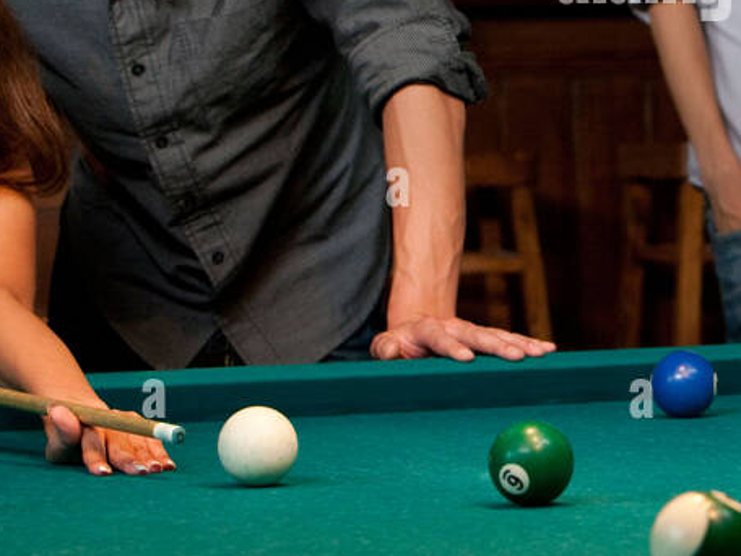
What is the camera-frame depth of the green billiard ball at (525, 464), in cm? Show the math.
Edge pixels: (487, 463), (574, 463)
Physical span across the view ≈ 6.4 cm
Apparent span = 574 - 487 = 87 px
Focal length ≈ 2360 px
Depth = focal length * physical span / apparent span = 2360 * 6.4 / 87 = 173.6 cm
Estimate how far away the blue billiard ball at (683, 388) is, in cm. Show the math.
Edge pixels: (682, 349), (682, 418)
Physical span across the view ≈ 6.7 cm
Apparent span = 418 - 349 = 69 px
Depth = focal length * physical span / apparent span = 2360 * 6.7 / 69 = 229.2 cm
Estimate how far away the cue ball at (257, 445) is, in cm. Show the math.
Edge pixels: (217, 445), (298, 445)
Physical span across the view ≈ 6.4 cm
Apparent span = 298 - 217 = 81 px
Depth = focal length * physical span / apparent span = 2360 * 6.4 / 81 = 186.5 cm
